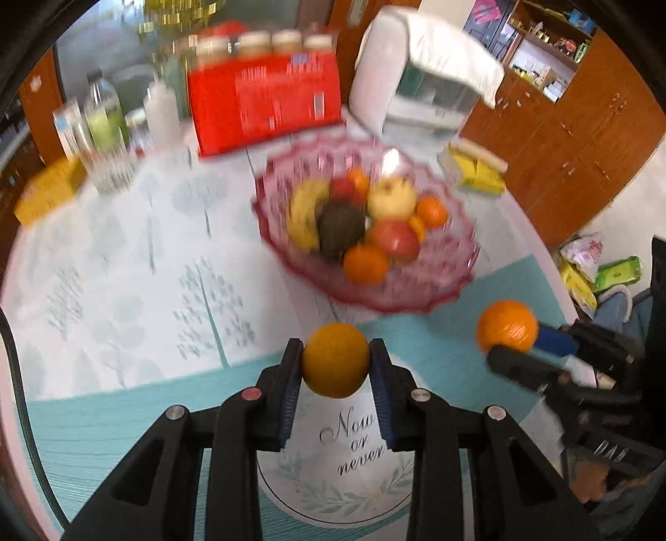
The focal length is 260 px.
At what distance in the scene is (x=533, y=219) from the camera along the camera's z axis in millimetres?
1409

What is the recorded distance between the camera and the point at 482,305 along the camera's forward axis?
0.33 metres

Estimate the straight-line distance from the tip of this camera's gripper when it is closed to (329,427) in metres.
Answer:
0.14

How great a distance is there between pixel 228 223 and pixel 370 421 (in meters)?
0.29

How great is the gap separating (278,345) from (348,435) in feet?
0.38

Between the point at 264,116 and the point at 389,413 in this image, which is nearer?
the point at 389,413

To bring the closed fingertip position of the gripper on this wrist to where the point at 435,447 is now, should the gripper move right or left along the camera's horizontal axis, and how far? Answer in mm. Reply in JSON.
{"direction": "right", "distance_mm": 28}

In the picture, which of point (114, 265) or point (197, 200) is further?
point (197, 200)

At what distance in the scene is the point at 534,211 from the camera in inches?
54.06

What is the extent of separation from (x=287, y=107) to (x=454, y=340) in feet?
1.44

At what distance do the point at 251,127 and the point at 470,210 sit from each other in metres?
0.42

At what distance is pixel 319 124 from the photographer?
0.42 m

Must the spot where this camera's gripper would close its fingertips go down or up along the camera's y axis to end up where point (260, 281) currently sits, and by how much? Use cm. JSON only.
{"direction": "up", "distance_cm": 3.5}

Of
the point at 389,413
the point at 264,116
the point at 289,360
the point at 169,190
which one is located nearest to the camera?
the point at 389,413

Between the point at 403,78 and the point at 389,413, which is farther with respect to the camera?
the point at 403,78

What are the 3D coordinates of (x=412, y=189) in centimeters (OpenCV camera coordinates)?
(10.4, -11.9, 30.4)

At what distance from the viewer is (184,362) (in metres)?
0.22

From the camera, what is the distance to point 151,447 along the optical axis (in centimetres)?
4.8

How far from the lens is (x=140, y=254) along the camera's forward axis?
10.23 inches

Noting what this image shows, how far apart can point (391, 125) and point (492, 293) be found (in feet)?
1.22

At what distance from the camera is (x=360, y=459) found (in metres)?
0.21

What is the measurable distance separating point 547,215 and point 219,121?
77.34 inches

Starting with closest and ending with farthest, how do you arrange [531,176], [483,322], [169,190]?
[483,322]
[169,190]
[531,176]

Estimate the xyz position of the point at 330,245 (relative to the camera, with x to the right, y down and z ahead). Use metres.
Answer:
(-0.001, -0.038, 0.262)

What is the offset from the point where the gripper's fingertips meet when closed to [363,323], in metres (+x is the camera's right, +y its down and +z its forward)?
(0.036, 0.011, 0.152)

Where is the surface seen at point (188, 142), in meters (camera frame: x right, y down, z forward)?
(-0.266, -0.260, 0.371)

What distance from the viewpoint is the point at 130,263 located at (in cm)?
25.1
